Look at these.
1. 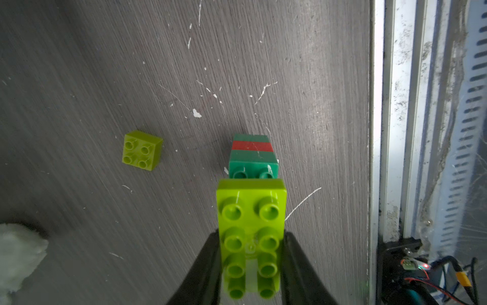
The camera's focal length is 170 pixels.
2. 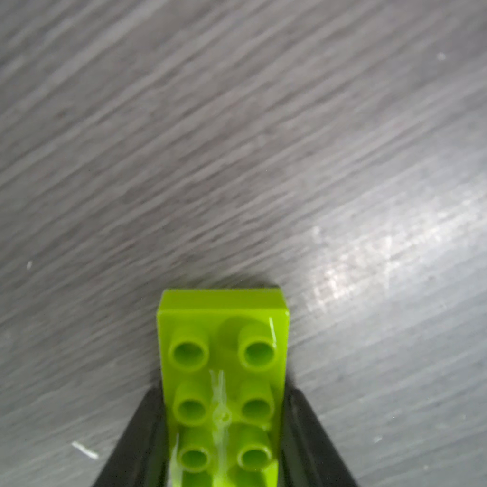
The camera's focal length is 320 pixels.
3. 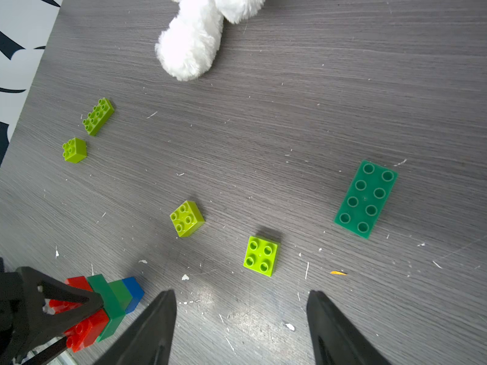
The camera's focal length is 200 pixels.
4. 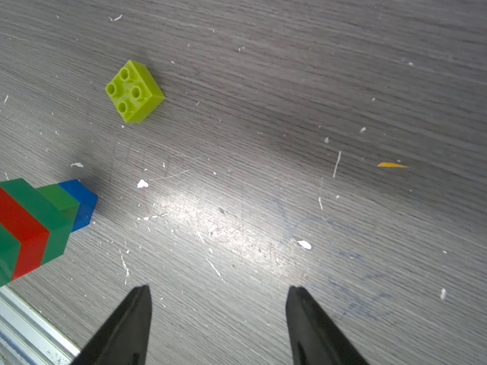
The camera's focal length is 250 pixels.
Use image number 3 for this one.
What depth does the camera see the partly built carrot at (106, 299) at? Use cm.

That's 24.5 cm.

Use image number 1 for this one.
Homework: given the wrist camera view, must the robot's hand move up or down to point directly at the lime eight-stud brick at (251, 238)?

Direction: up.

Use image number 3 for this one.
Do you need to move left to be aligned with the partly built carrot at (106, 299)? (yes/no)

yes

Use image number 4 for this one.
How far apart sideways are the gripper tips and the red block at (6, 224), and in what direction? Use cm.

14.9 cm to the left, roughly.

